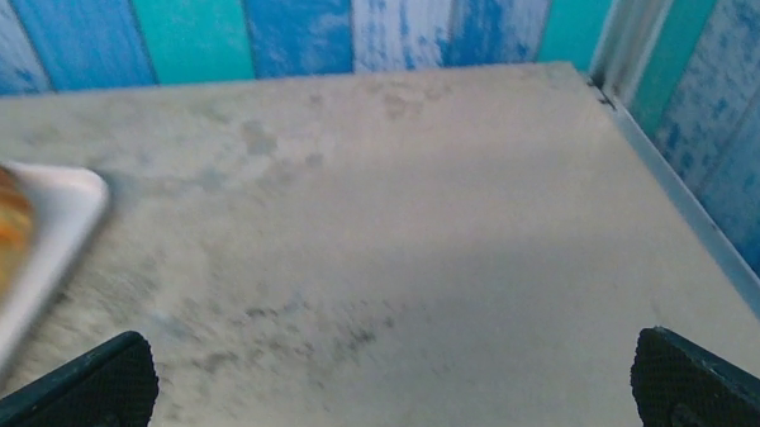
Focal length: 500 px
### Give the lateral move that would center the gripper on the tray @ [69, 195].
0.234 m left

### Is the bread @ [6, 209] on the gripper's right or left side?
Left

### Estimate how much forward motion is left before the fingertips come level with the tray @ [69, 195].
0.240 m

### Quick check: fingertips to the bread @ [6, 209], along the approach axis, how far?
0.193 m

